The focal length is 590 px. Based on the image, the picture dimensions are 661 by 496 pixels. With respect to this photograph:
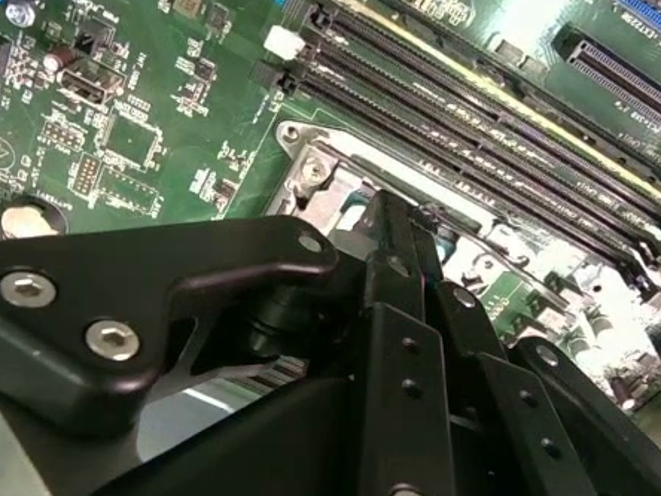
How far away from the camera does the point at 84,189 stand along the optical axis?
0.693ft

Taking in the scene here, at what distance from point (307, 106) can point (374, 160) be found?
2.8cm

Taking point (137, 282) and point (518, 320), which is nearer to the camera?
point (137, 282)

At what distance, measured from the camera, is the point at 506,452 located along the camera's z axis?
81mm

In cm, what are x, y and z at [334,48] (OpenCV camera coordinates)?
(0.1, -5.9, 17.4)

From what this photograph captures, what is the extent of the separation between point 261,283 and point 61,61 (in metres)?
0.117

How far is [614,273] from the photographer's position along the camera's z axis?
21.2 cm

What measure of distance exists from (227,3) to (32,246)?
0.120 m

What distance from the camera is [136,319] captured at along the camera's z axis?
0.076 metres

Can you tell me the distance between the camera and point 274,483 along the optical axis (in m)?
0.068

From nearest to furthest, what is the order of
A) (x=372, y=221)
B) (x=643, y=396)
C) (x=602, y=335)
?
(x=372, y=221), (x=602, y=335), (x=643, y=396)

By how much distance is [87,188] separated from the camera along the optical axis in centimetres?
21.1

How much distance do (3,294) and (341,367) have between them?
0.166ft

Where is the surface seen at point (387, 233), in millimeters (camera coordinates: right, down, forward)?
(14, -4, 140)

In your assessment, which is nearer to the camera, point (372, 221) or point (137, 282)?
point (137, 282)

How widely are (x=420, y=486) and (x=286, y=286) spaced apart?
4.7 centimetres

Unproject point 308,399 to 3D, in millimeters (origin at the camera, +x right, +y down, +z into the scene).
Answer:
(-3, 21, 82)

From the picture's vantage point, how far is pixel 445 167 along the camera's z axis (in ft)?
0.624

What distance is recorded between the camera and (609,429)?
10.0 cm

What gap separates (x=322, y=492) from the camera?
0.226 ft

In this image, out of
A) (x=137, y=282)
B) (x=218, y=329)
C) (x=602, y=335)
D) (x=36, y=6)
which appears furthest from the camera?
(x=602, y=335)
